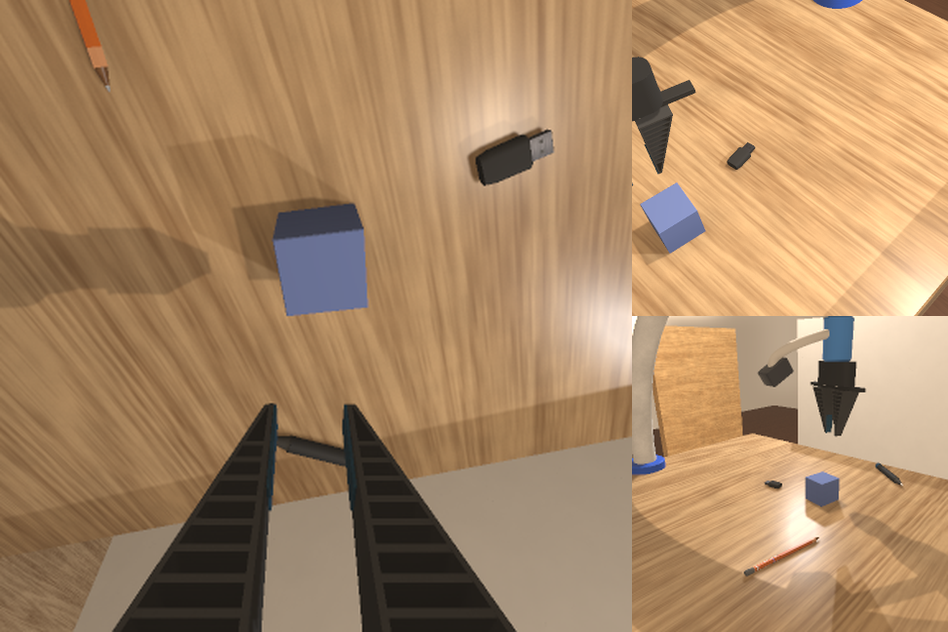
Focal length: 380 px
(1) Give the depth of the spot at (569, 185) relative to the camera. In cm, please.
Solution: 22.4
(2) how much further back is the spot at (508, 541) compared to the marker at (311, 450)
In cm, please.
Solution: 20.4
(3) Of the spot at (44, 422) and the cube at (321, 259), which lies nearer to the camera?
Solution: cube at (321, 259)
